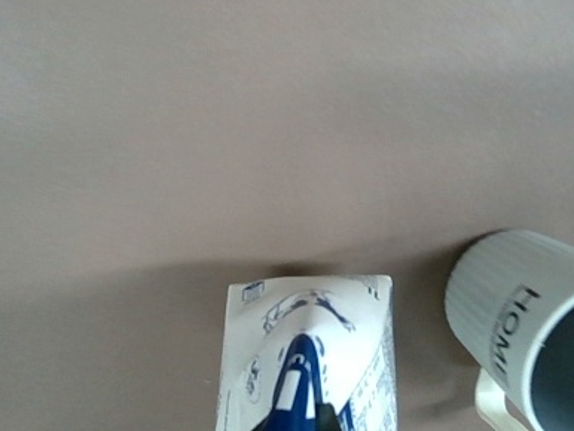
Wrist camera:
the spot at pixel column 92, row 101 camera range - 0.276 metres
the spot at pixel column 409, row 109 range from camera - 0.291 metres
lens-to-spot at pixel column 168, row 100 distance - 0.279 metres
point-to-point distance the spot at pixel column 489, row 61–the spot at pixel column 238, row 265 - 0.166 metres
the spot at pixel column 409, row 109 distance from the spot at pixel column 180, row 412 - 0.201 metres
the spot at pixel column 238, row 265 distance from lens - 0.298 metres
